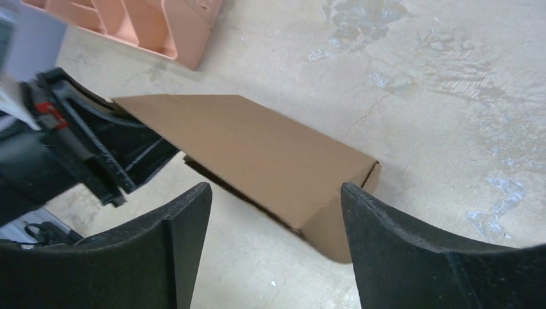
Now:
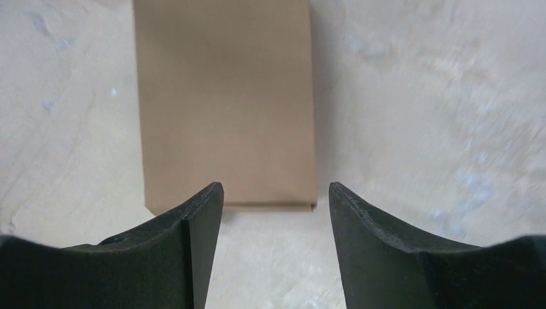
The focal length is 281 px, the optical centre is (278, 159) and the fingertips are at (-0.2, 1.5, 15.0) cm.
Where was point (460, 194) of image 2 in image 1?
[494, 195]
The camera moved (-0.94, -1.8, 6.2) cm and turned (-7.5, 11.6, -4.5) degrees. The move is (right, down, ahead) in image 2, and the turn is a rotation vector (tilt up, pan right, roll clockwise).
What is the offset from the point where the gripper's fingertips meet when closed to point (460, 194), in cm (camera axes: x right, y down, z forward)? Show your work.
Match in image 1: (494, 195)
Lens distortion: small
Corrected for the turn = (494, 195) rotated by (7.5, -11.6, 4.5) degrees = (412, 169)
Parallax in x = 412 - 460 = -48 px
Pixels from centre = 412 - 278 = 134 px
Depth = (focal length * move right - pixels from centre * move ahead) / parallax = (281 * (-0.94) - 134 * 6.2) / (-48) = (-264.14 - 830.8) / (-48) = -1094.94 / (-48) = 22.8 cm
Right of the camera ≈ 14.9 cm
Down from the camera ≈ 2.9 cm
Offset = (right, down, depth) - fingertips = (14.9, 2.9, 22.8) - (-0.2, 1.5, 15.0) = (15.1, 1.4, 7.8) cm
Would closing now pinch that exact spot? no
